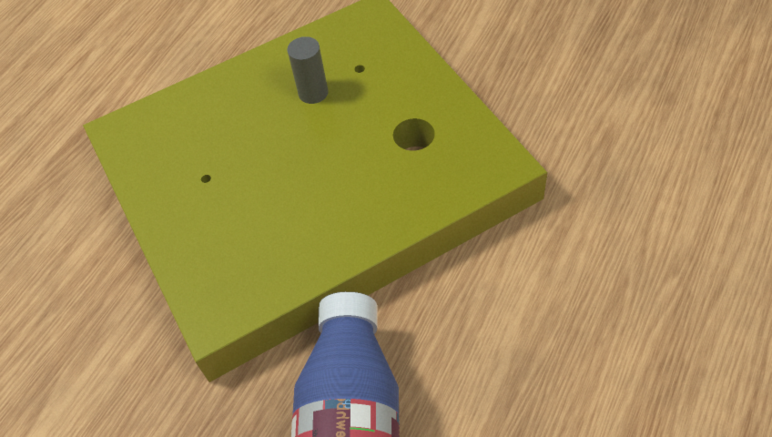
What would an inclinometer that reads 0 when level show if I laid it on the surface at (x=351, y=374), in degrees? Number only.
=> 13
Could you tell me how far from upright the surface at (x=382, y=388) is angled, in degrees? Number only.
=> 40
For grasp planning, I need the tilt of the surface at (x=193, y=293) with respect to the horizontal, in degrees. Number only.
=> 0
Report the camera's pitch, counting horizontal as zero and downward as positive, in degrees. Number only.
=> 55
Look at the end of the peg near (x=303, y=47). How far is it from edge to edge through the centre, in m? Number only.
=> 0.02
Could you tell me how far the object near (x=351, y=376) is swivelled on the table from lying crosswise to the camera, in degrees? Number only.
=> 89
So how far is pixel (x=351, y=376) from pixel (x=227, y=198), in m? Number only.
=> 0.15
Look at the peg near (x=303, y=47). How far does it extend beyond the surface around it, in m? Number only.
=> 0.04
